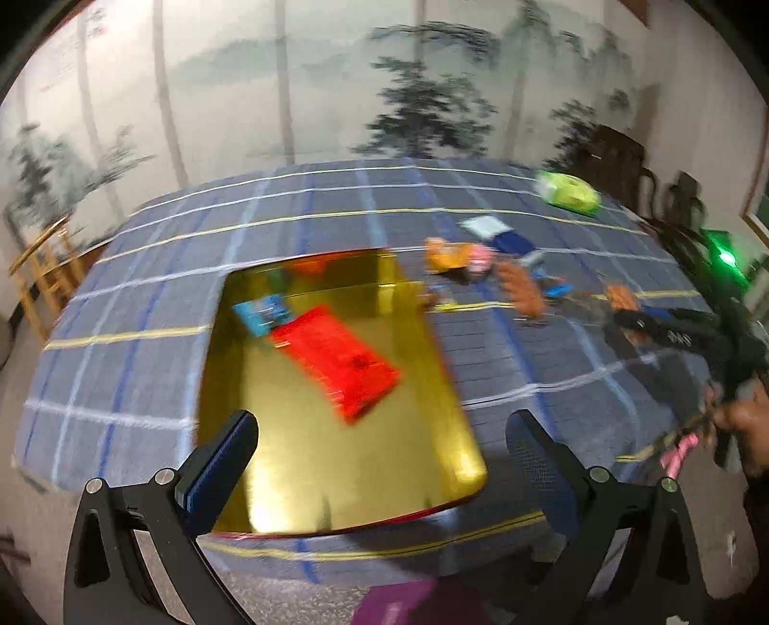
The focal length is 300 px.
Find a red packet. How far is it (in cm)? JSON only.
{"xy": [339, 360], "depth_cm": 24.3}
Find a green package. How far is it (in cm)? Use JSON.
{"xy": [570, 192], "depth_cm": 48.9}
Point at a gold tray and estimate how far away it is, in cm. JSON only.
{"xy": [337, 461], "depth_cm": 20.2}
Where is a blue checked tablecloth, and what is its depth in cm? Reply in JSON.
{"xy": [144, 269], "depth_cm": 35.5}
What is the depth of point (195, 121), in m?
0.784
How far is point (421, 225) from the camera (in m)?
0.419
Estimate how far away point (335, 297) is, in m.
0.310
